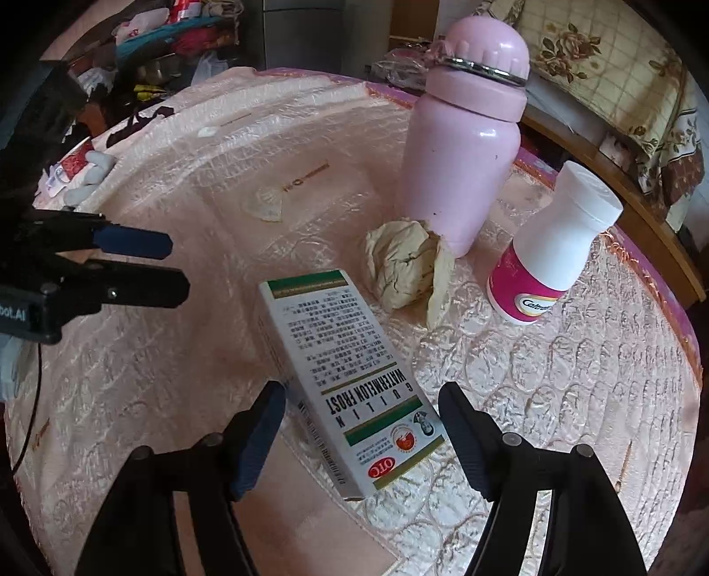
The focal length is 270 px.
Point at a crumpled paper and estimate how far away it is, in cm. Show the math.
Pixel: (408, 270)
Endpoints: (400, 308), (415, 220)
Size in the image = √((415 - 400)² + (308 - 220)²) = 89 px
Real size ≈ 5.0 cm
Distance from the camera = focal length × real size / size in the image = 270 × 5.0 / 89 = 15.2 cm
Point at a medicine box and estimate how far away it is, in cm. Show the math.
Pixel: (349, 380)
Endpoints: (292, 402), (394, 347)
Size in the image = √((394 - 292)² + (402 - 347)²) = 116 px
Real size ≈ 5.3 cm
Distance from the camera = focal length × real size / size in the image = 270 × 5.3 / 116 = 12.3 cm
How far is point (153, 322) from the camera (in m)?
0.152
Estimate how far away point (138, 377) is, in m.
0.132
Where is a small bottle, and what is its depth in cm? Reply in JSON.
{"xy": [550, 247], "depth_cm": 11.6}
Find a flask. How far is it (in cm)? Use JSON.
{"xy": [461, 146], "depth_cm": 11.5}
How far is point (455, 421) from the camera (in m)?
0.093
